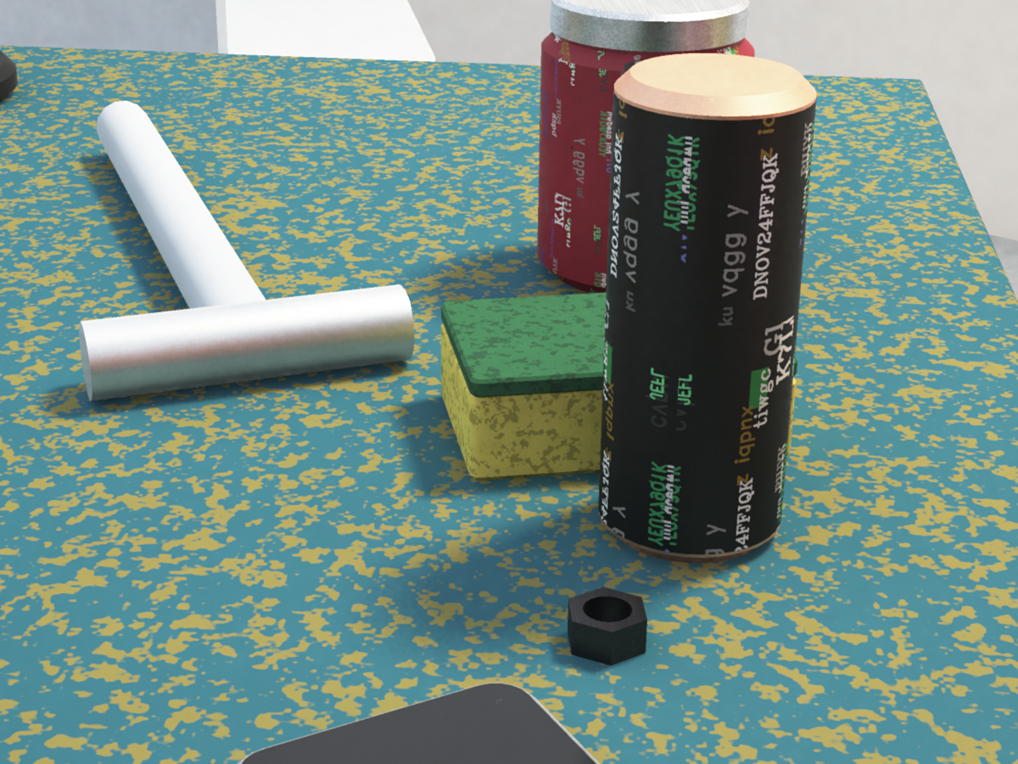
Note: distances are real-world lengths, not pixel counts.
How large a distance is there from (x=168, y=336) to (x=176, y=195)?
14.1cm

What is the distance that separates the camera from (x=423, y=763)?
40.2cm

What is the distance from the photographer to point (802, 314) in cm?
67.6

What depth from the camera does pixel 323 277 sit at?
706 millimetres

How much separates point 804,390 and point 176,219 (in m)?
0.253

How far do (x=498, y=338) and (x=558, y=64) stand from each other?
14.7cm

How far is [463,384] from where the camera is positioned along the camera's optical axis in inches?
21.60

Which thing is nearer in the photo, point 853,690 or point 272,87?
point 853,690

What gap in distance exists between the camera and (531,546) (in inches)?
20.10

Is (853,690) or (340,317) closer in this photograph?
(853,690)

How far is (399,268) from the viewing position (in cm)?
71.6

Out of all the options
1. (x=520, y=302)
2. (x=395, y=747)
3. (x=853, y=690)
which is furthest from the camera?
(x=520, y=302)

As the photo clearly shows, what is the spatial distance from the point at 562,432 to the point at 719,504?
0.069 meters

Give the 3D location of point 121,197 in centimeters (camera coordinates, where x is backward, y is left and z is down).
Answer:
(-79.4, 17.2, -8.2)

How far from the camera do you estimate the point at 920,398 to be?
60.7cm

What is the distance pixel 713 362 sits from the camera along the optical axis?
0.473 meters

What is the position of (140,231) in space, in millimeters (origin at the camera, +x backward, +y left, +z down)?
(-753, 155, -63)

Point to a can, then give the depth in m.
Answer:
(702, 301), 0.467 m
